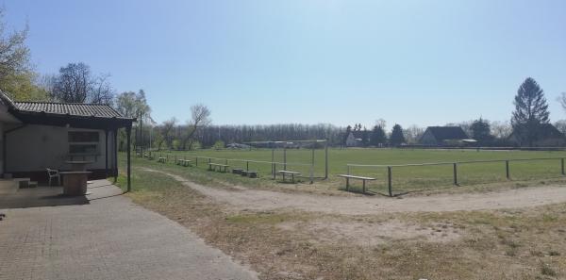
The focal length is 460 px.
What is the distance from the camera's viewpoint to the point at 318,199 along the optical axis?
14.8 meters

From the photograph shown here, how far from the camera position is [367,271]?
5883 mm

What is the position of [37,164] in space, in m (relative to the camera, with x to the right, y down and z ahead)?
(-10.92, 1.09, 20.28)

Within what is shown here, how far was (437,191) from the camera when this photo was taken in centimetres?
1598

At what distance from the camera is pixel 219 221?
10.0 meters

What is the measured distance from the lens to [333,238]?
788cm

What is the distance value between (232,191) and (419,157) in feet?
117

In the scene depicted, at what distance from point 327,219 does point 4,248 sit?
6.09 m

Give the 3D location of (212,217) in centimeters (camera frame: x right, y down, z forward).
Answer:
(-163, 179, 1058)

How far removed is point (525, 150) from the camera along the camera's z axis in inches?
2788

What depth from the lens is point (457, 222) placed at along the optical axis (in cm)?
921

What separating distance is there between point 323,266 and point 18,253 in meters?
4.63

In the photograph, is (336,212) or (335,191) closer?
(336,212)

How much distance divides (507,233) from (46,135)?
19198 millimetres

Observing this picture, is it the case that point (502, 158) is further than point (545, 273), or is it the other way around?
point (502, 158)

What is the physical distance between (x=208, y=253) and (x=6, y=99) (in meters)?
8.74

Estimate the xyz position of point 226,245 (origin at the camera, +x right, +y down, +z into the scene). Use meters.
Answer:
(-0.92, 1.73, 7.48)

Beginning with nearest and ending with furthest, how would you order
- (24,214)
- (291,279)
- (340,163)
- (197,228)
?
(291,279) < (197,228) < (24,214) < (340,163)

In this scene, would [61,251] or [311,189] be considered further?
[311,189]

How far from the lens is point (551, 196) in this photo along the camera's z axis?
1386cm

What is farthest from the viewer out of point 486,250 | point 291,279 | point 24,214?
point 24,214

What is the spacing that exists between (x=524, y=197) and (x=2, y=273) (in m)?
13.6

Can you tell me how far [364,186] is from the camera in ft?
54.5
